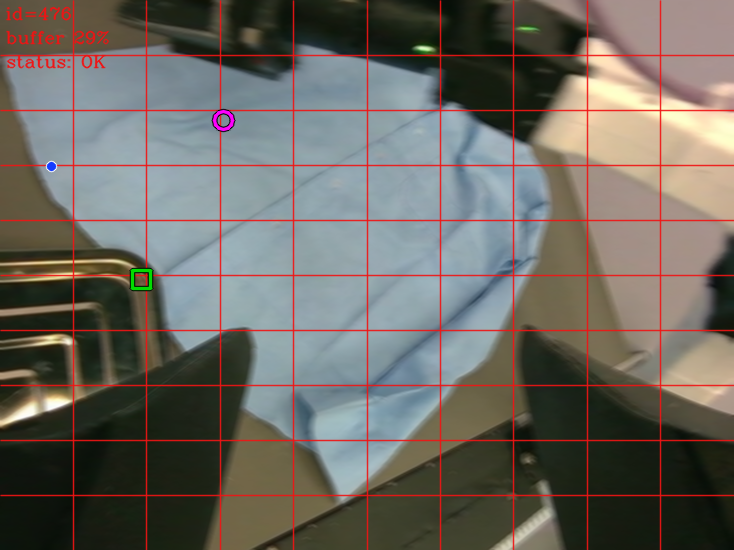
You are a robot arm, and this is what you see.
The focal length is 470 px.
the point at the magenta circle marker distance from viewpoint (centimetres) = 46.3
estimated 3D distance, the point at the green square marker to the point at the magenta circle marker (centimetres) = 18.1
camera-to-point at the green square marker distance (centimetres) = 38.2
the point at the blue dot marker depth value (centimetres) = 36.8
